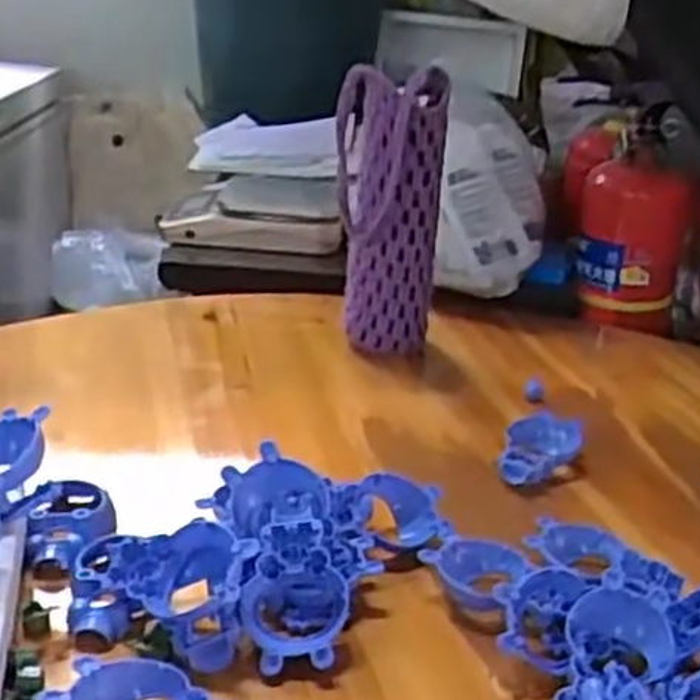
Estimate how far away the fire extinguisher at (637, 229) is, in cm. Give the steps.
Edges: (639, 127), (593, 322)
Physical size ~ 25.2 cm
Size in pixels = sqrt((639 - 593)**2 + (322 - 127)**2) = 200 px
Focal length ~ 980 px
Distance from the camera = focal length * physical size / size in pixels = 980 * 25.2 / 200 = 123.5 cm
